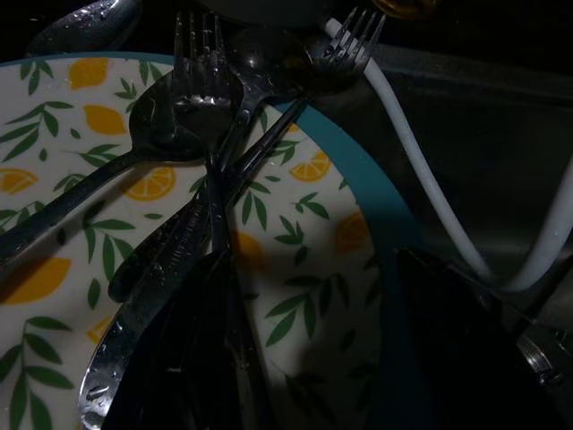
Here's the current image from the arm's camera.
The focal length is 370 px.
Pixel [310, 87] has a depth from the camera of 17 centimeters.
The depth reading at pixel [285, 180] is 15 centimeters.
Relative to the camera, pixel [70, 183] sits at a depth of 13 centimeters.
